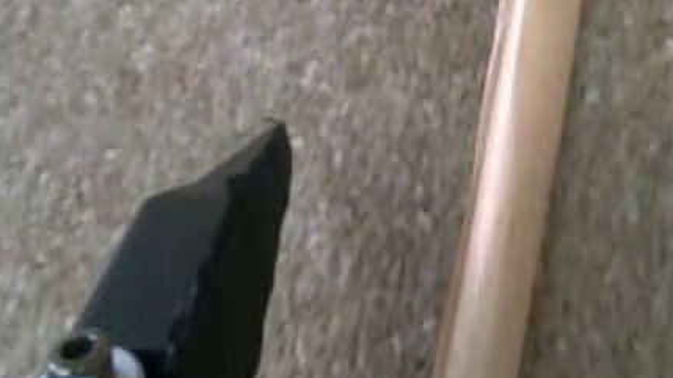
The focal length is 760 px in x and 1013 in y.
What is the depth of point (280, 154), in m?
0.13
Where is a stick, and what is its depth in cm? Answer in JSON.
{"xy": [524, 94], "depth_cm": 13.3}
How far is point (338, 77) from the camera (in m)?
0.15
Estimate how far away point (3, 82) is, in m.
0.17
